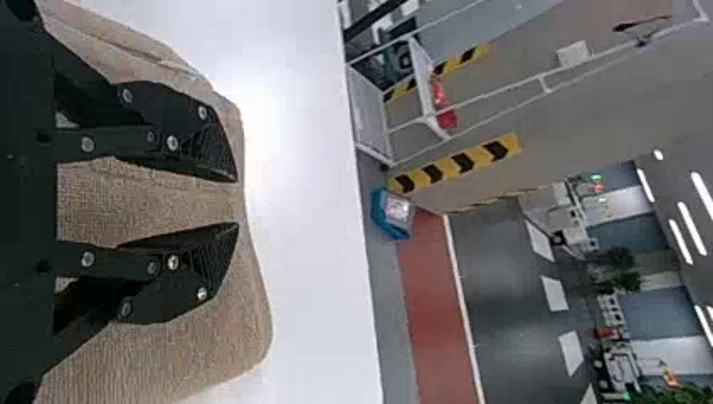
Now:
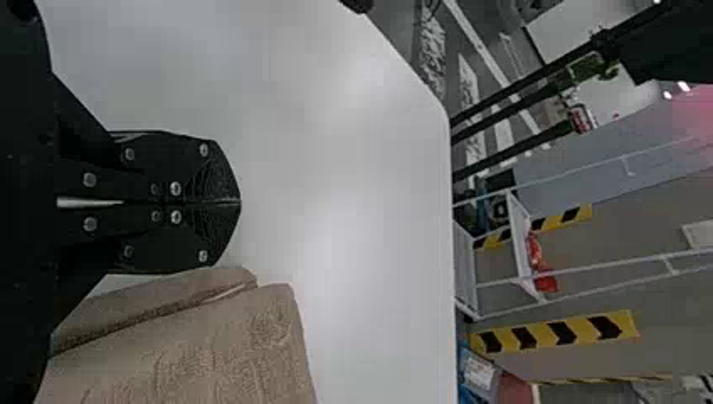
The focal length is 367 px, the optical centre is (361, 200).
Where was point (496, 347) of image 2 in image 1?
[411, 186]
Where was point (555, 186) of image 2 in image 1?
[454, 27]
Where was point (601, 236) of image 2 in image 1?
[493, 71]
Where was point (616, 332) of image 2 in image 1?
[504, 152]
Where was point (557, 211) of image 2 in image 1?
[455, 53]
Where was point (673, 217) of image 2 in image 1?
[551, 44]
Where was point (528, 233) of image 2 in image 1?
[431, 76]
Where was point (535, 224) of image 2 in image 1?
[438, 69]
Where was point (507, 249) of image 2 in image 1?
[413, 95]
